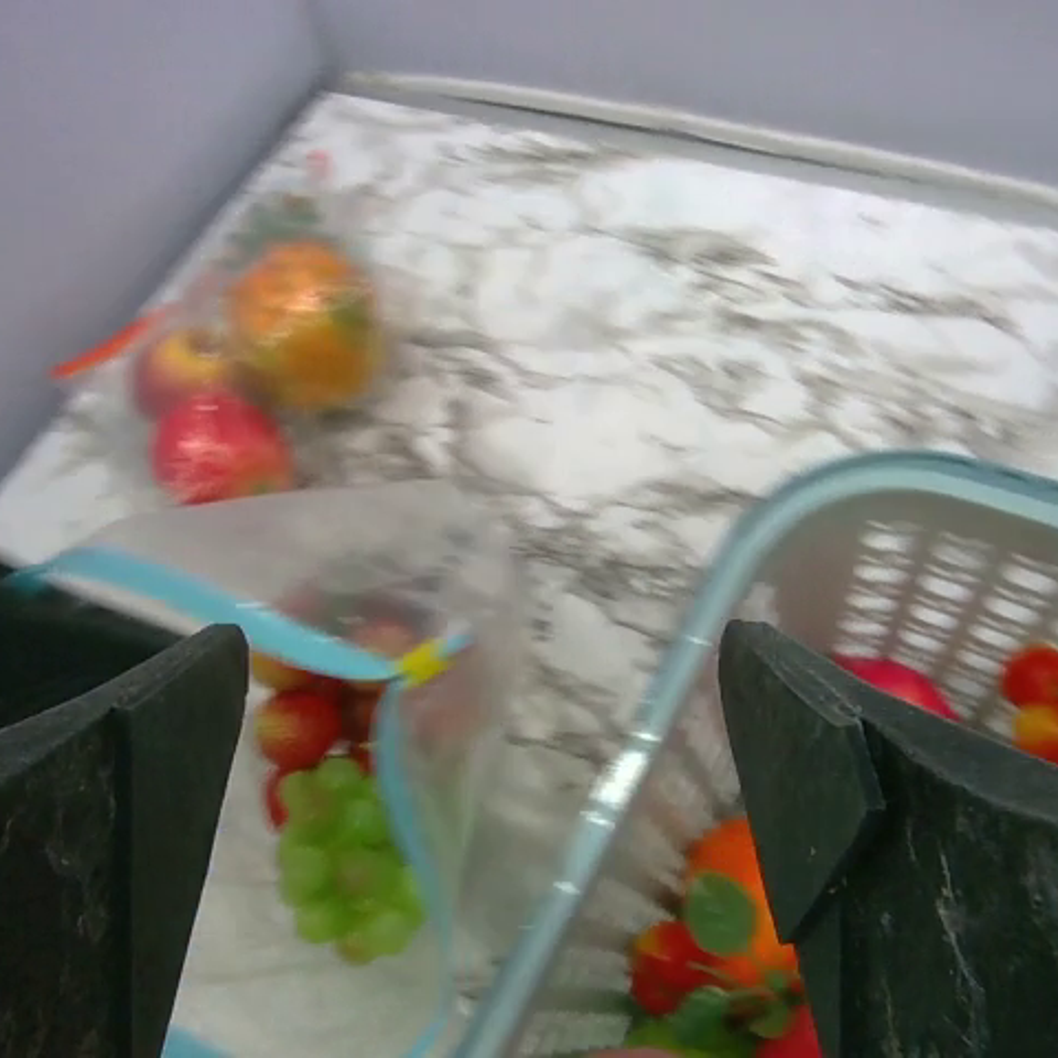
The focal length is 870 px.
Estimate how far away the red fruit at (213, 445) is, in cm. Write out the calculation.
True size ≈ 7.6 cm
Edge pixels: (150, 456), (281, 434)
Size in pixels = √((281 − 150)² + (456 − 434)²) = 133 px
Distance = focal length × true size / size in pixels = 870 × 7.6 / 133 = 49.7 cm
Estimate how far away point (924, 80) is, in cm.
51.8
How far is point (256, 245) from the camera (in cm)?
55.5
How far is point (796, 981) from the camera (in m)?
0.281
